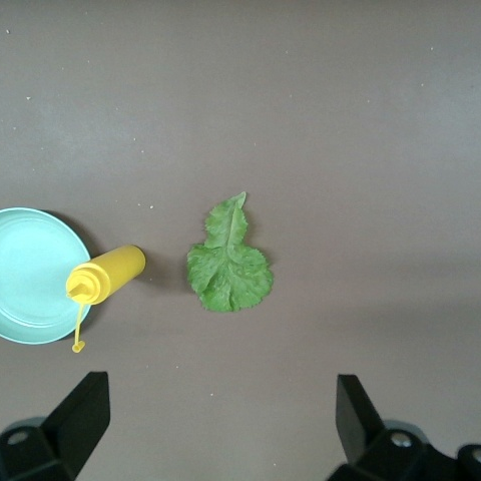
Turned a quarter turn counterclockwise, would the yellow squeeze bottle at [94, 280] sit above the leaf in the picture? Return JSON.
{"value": "no"}
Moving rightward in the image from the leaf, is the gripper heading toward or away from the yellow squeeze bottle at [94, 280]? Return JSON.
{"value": "away from"}
